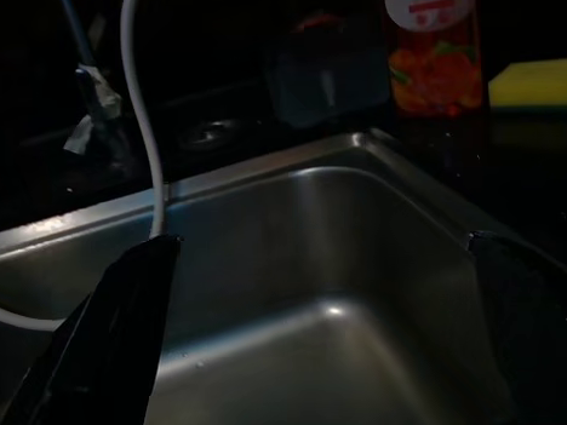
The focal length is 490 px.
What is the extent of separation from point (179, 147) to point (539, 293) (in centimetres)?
48.5

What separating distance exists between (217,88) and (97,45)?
0.142 meters

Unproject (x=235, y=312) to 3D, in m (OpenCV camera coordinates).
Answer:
(-0.053, 0.109, 0.547)

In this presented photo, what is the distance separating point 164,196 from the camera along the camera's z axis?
492mm

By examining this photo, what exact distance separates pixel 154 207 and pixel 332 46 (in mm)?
247

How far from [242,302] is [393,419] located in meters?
0.191

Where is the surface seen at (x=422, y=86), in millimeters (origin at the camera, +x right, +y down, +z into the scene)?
(129, -118, 449)

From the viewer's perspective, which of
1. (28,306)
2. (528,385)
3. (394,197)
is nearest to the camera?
(528,385)

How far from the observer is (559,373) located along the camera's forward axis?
3.01 inches

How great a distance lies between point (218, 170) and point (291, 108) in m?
0.104

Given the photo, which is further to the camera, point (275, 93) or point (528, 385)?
point (275, 93)

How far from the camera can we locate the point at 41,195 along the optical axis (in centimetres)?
52.0

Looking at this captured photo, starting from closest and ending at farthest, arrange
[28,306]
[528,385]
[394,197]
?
1. [528,385]
2. [394,197]
3. [28,306]

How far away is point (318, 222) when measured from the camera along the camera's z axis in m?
0.514

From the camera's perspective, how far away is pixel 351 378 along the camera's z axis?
0.500 metres

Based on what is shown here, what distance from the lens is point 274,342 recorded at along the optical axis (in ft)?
1.796

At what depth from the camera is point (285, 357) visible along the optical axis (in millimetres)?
534

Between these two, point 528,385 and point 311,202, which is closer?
point 528,385

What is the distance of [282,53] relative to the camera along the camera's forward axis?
497 millimetres

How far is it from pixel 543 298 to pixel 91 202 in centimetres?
48.5

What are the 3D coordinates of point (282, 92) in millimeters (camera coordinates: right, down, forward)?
(-1, -130, 521)

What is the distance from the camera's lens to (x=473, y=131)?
0.429 meters
